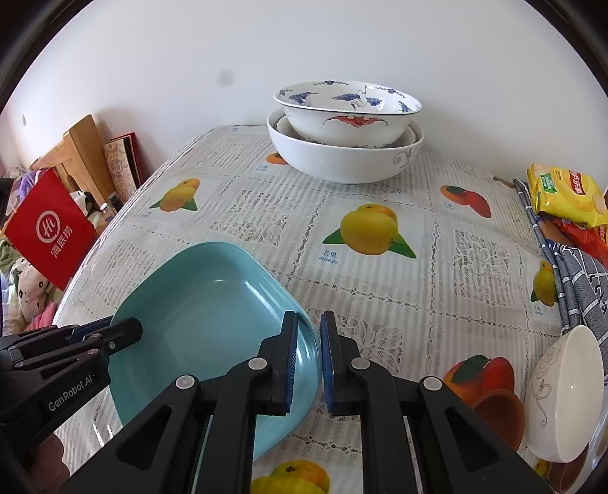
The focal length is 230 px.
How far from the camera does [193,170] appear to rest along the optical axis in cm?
30.4

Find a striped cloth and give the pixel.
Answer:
(578, 281)

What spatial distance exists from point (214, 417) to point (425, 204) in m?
0.28

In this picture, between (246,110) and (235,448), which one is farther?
(246,110)

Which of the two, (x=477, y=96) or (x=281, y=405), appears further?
(x=477, y=96)

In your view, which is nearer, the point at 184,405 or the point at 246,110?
the point at 184,405

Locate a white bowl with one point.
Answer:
(566, 391)

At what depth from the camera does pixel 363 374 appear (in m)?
0.07

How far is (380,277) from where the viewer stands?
0.19m

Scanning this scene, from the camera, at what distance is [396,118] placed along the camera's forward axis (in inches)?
7.29

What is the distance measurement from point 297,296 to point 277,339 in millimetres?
93

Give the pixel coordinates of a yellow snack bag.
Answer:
(566, 198)

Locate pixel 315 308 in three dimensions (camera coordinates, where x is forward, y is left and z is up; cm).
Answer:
(18.0, -0.5, -3.8)

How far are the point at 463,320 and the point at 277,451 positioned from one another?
17.8 centimetres

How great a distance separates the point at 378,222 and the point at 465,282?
10.5 cm

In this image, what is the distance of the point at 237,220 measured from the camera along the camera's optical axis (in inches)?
9.28

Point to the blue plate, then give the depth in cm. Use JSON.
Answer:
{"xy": [213, 315], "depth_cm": 15.1}

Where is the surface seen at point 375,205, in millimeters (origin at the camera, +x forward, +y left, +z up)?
(233, -69, 56)

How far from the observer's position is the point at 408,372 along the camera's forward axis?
146 mm

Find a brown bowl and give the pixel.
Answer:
(498, 414)

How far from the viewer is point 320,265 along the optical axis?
7.94 inches

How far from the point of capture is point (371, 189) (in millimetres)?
263
